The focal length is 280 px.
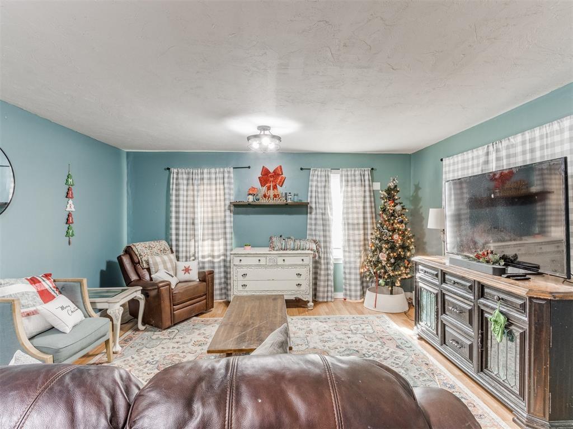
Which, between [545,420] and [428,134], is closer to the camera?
[545,420]

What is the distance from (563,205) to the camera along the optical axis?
6.40 ft

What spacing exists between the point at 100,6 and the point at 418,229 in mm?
4729

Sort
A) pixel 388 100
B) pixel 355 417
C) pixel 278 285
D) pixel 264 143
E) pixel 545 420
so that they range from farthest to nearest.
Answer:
pixel 278 285
pixel 264 143
pixel 388 100
pixel 545 420
pixel 355 417

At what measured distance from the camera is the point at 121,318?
394 centimetres

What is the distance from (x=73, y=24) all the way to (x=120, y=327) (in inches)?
135

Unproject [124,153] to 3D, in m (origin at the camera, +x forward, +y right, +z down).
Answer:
(4.66, -2.71, -1.03)

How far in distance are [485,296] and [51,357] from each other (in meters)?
3.44

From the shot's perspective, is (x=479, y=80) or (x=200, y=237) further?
(x=200, y=237)

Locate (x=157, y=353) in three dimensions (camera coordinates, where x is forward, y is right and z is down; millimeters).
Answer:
(2951, -1367, 1480)

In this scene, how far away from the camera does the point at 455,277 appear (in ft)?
8.79

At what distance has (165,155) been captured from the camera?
4742 mm

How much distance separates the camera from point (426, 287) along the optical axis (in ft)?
10.3

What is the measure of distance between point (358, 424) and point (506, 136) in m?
3.32

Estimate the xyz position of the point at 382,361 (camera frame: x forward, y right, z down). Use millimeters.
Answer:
(2760, 951, 1462)

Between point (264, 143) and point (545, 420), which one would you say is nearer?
point (545, 420)

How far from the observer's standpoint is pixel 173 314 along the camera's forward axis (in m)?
3.59

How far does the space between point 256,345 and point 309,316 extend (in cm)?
211

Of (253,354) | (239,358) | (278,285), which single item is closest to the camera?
(239,358)

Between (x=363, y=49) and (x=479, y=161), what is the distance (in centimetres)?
224

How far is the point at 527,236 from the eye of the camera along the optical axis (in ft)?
7.30

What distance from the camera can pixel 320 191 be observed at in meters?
4.80

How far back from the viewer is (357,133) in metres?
3.66
